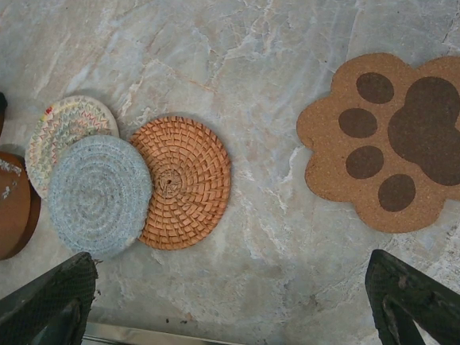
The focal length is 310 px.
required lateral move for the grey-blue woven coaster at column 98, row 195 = left
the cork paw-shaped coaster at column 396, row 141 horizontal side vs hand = right
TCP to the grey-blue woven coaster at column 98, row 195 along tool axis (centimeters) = 14.9
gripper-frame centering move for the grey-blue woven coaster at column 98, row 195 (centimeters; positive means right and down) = -11.0, 7.2
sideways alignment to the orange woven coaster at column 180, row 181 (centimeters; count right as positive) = -3.9
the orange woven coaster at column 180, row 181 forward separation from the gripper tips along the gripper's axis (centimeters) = 14.2
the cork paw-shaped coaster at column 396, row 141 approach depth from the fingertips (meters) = 0.113
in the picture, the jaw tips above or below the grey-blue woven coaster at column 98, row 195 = below
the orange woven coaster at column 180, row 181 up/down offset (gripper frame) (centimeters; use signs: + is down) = 5.4
